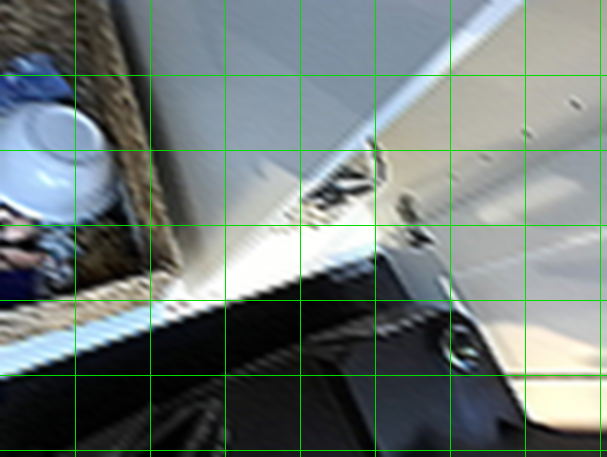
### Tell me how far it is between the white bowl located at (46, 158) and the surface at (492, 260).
roughly 639 mm

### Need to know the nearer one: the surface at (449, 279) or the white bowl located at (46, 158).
the white bowl located at (46, 158)

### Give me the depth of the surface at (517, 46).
roughly 543 mm

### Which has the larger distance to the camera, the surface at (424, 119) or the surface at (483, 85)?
the surface at (424, 119)

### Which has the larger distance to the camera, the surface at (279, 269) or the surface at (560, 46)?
the surface at (279, 269)

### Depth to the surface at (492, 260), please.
roughly 679 mm

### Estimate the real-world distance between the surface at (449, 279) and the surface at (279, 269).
roughly 295 mm

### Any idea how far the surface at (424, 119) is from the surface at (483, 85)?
roughly 111 mm

